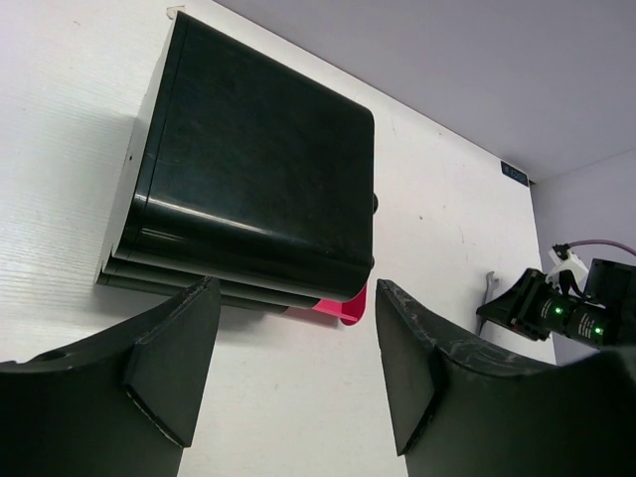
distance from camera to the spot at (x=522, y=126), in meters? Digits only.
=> 0.755
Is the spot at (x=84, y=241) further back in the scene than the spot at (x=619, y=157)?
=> no
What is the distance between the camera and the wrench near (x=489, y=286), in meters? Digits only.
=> 0.723
